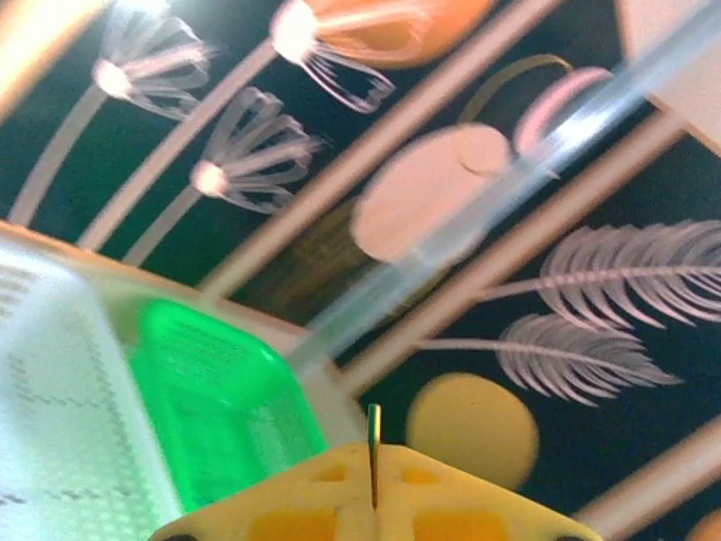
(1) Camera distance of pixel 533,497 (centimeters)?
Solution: 73.6
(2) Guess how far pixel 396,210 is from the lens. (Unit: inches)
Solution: 30.9
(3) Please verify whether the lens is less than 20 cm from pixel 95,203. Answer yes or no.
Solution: no
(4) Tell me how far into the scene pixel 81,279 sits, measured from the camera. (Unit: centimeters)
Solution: 54.0
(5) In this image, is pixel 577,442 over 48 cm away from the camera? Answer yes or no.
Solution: yes
